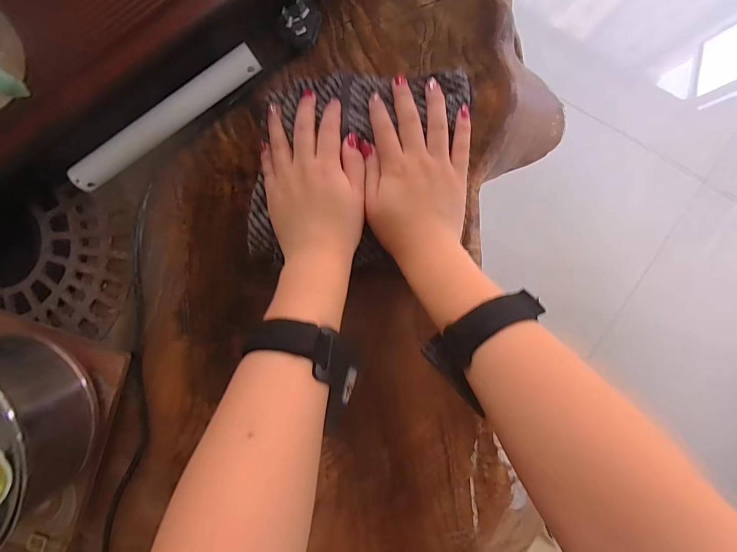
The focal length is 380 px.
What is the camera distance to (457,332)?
25.0cm

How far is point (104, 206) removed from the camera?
0.370 m

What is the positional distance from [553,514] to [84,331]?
1.361 ft

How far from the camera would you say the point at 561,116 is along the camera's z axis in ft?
1.437

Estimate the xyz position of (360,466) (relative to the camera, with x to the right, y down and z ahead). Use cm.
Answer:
(-0.8, 18.1, 37.4)

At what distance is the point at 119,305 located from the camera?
14.61 inches

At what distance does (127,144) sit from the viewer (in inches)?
13.65

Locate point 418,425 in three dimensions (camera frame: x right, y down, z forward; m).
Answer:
(0.047, 0.140, 0.370)

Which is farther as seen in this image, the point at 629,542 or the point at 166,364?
the point at 166,364

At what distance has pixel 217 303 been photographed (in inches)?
14.39

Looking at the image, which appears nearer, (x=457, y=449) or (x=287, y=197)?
(x=287, y=197)

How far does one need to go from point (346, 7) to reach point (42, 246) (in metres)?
0.377

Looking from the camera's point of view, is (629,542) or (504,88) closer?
(629,542)

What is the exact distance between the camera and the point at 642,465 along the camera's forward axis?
174 millimetres

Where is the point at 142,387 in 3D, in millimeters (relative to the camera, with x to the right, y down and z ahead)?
(-219, 108, 373)

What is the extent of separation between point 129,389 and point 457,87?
41.1 cm

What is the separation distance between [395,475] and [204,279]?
261 millimetres

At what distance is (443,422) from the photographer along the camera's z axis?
0.370 metres

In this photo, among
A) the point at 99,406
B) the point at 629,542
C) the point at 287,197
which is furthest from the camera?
the point at 99,406

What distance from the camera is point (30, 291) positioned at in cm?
37.4

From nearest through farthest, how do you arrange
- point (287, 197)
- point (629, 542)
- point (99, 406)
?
1. point (629, 542)
2. point (287, 197)
3. point (99, 406)

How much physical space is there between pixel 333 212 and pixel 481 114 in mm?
173
